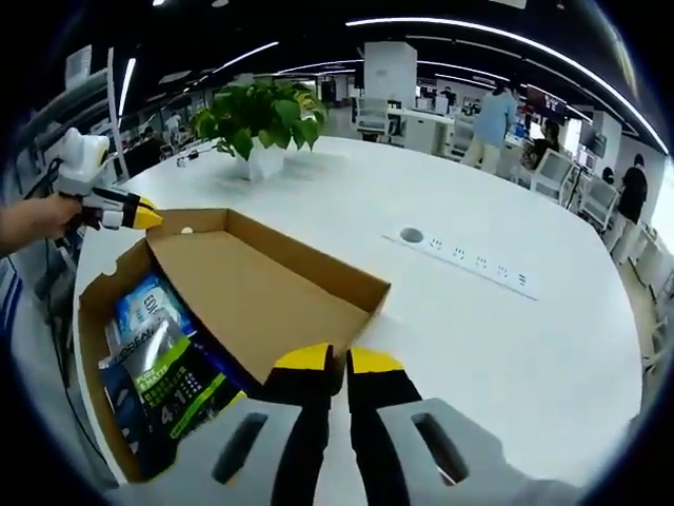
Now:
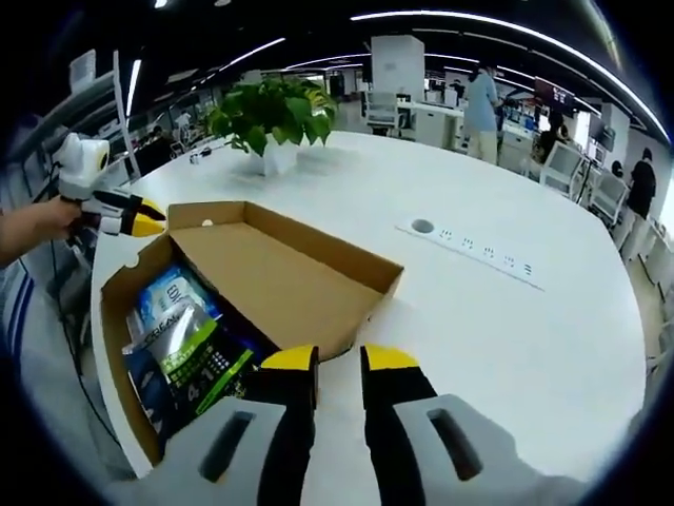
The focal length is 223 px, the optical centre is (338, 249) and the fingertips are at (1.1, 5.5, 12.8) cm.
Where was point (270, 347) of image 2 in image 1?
[242, 372]
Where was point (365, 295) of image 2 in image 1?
[351, 314]
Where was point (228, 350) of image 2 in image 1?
[200, 372]
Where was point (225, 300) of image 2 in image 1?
[198, 319]
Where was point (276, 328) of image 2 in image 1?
[249, 349]
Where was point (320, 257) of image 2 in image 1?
[302, 271]
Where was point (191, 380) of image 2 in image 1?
[164, 401]
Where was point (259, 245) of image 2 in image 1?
[238, 255]
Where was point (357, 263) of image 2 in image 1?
[342, 279]
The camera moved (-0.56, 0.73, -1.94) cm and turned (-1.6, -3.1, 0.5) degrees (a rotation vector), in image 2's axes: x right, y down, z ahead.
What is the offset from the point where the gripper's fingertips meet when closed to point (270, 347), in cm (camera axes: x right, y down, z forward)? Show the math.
Same point in image 1: (242, 372)
Lens distortion: too large to triangulate
Depth ≈ 14.9 cm
Right of the camera ≈ -5.1 cm
Down from the camera ≈ 7.3 cm
From the fingertips = (right, down, depth) - fingertips = (-5.1, 7.3, 14.9) - (1.1, 5.5, 12.8) = (-6.2, 1.8, 2.1) cm
If I closed now, would that point be between the fingertips? no
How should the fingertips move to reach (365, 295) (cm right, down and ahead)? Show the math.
Same point in image 1: (351, 314)
Lens distortion: too large to triangulate
Depth ≈ 24.4 cm
Right of the camera ≈ 3.1 cm
Down from the camera ≈ 5.2 cm
From the fingertips = (right, down, depth) - fingertips = (3.1, 5.2, 24.4) - (1.1, 5.5, 12.8) = (2.0, -0.3, 11.6) cm
If I closed now, would that point be between the fingertips? no
